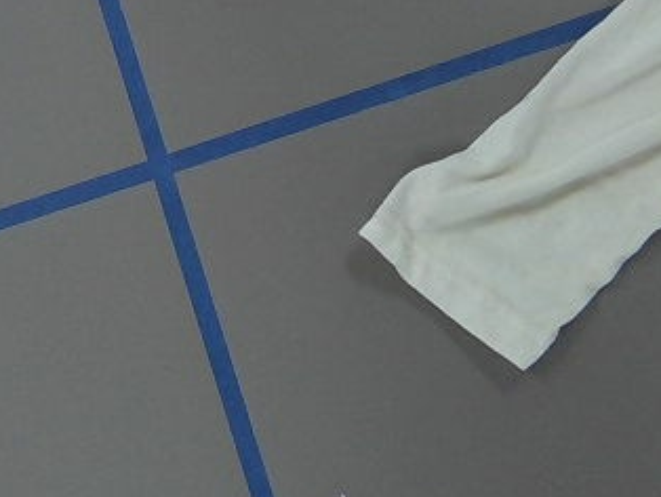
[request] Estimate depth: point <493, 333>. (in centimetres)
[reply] About 45.3 cm from the camera.
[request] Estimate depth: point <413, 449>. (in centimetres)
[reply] About 45.7 cm from the camera.
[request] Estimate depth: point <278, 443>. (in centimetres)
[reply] About 45.7 cm from the camera.
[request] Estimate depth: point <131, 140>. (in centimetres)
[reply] About 46.8 cm from the camera.
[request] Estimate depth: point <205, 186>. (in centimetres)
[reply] About 46.6 cm from the camera.
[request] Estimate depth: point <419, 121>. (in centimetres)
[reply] About 46.8 cm from the camera.
